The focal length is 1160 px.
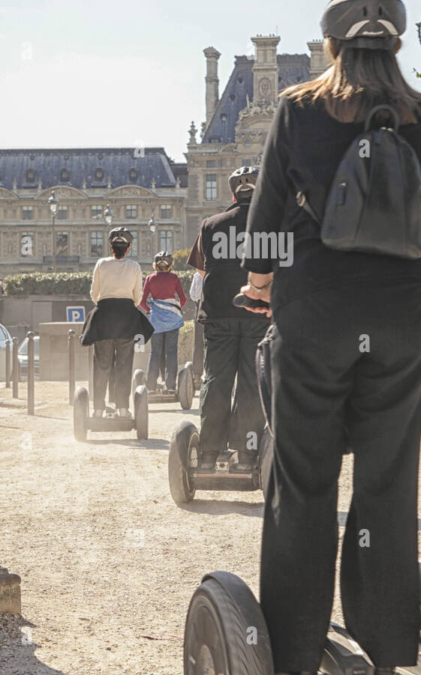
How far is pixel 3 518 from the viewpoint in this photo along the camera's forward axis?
6.40 m

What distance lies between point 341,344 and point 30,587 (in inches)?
111

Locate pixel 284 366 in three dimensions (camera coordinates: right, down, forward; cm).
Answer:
(16, 7, 259)

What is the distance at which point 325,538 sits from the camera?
8.65 feet

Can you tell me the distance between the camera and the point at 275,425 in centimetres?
262

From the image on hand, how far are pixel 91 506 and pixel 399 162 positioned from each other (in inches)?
178

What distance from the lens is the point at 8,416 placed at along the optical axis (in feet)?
40.6

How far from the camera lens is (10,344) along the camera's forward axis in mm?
16386

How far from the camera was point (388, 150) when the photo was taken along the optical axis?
8.34ft

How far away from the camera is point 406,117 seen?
8.65 feet

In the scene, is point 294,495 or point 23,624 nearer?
point 294,495

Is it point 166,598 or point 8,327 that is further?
point 8,327

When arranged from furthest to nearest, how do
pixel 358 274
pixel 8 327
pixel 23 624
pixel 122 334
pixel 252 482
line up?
pixel 8 327 → pixel 122 334 → pixel 252 482 → pixel 23 624 → pixel 358 274

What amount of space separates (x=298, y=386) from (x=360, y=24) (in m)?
0.85

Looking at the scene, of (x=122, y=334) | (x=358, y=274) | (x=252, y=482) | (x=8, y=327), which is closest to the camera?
(x=358, y=274)

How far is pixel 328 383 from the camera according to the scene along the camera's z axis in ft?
8.39

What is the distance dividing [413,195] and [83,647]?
2.24 m

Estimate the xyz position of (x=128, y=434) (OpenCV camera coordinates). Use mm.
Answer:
(-710, 847, 10210)

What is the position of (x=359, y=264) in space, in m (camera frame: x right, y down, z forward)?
(0.33, -0.16, 2.56)

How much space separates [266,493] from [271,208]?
0.67 meters

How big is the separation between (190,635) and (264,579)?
0.30 meters

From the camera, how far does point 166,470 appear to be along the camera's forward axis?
8.03 meters

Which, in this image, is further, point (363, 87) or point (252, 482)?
point (252, 482)
